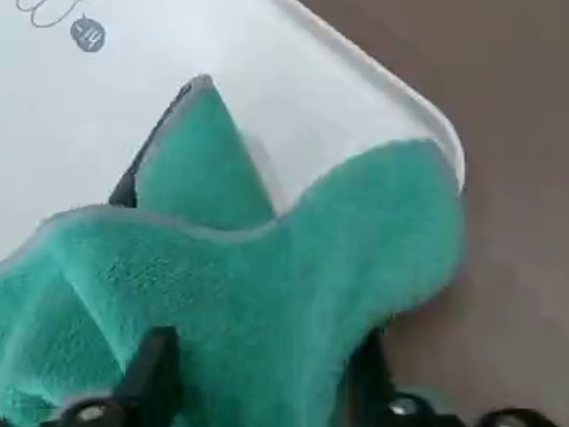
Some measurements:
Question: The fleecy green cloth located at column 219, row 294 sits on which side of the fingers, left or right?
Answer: left

